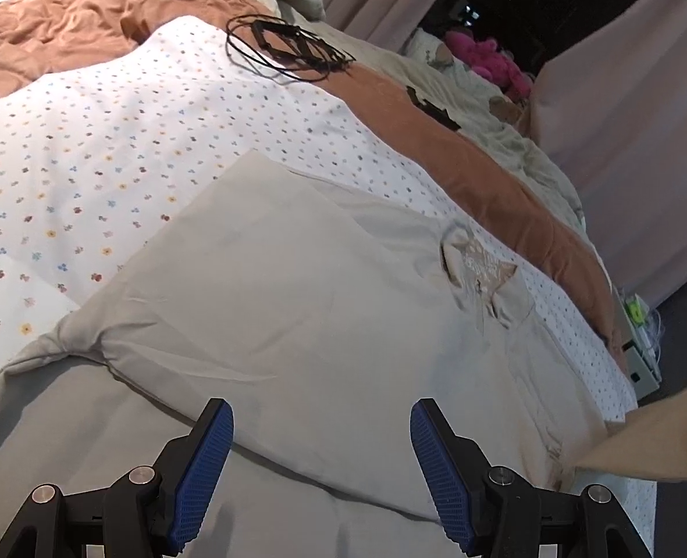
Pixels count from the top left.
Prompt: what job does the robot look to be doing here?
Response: folding or spreading out clothing on a bed

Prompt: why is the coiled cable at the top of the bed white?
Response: It isn't white, the coiled cable is black.

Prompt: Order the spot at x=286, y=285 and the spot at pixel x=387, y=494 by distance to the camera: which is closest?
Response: The spot at pixel x=387, y=494

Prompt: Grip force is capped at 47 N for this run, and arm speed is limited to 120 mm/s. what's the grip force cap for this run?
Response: 47 N

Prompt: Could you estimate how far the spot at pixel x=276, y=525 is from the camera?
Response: 15.5 cm

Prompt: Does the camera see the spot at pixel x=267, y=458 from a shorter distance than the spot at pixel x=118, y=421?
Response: No

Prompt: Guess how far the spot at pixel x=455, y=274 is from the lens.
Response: 40.5 cm

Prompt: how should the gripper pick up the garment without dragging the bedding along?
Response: pinch only the garment's edge, then lift slowly

